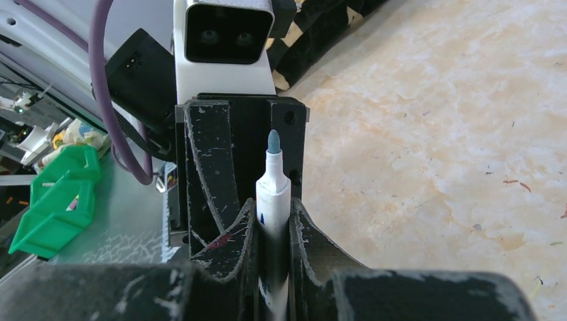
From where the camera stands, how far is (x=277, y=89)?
57.2 cm

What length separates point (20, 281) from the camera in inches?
1.32

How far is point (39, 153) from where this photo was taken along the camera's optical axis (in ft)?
4.05

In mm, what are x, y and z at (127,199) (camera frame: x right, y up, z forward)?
(-343, -85, 675)

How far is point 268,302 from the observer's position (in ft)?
0.39

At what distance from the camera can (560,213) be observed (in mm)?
251

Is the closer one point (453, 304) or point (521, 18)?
point (453, 304)

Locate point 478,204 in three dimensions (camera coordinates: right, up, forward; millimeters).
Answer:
(186, -42, 289)

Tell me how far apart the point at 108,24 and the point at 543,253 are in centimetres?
83.8

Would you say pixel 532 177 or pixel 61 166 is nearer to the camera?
pixel 532 177

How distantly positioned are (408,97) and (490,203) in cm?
17.5

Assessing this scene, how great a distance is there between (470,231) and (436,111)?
15.4cm

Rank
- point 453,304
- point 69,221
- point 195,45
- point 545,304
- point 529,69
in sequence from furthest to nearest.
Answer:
point 69,221, point 529,69, point 545,304, point 195,45, point 453,304

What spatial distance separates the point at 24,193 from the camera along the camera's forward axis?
9.154 ft

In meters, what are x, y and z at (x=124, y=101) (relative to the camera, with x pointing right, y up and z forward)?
(-0.112, 0.042, 0.216)

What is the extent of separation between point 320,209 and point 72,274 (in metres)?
0.36

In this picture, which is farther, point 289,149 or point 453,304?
point 289,149

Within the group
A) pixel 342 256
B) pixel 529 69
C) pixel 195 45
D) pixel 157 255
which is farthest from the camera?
pixel 157 255

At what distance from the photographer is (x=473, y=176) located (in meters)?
0.30

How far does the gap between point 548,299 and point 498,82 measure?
231mm

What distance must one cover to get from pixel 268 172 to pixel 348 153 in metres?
0.32

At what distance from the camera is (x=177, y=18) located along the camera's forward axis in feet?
0.55

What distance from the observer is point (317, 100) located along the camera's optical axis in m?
0.51
